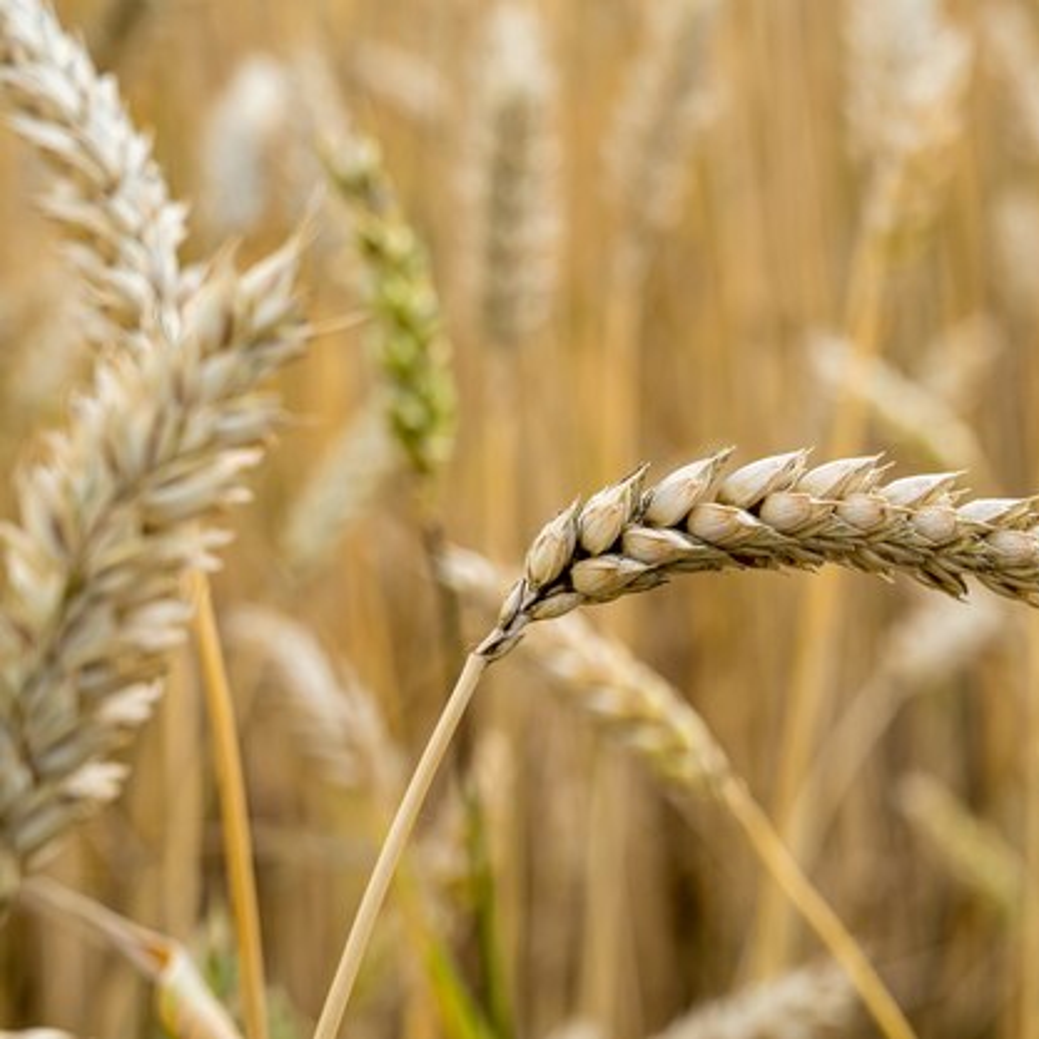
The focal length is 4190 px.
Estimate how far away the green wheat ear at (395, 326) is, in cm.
66.5
